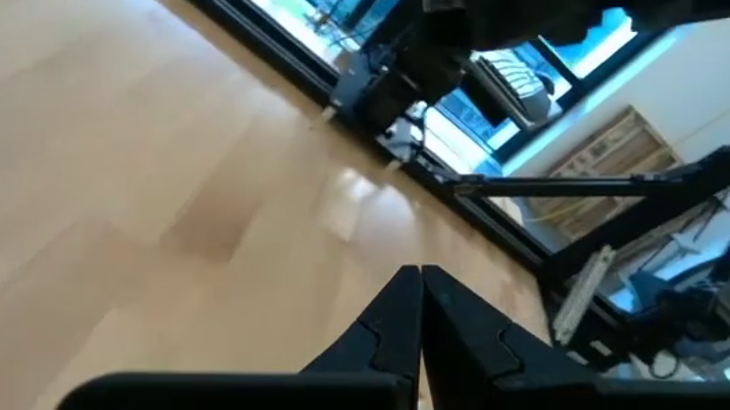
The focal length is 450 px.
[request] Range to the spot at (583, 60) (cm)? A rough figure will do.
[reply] 315 cm
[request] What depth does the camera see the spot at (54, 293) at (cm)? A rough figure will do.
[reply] 24 cm
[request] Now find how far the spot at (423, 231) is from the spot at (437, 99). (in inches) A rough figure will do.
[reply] 6 in
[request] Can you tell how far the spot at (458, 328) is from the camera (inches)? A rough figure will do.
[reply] 3 in
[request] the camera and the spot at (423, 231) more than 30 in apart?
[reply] No
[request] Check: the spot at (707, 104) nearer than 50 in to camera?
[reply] No
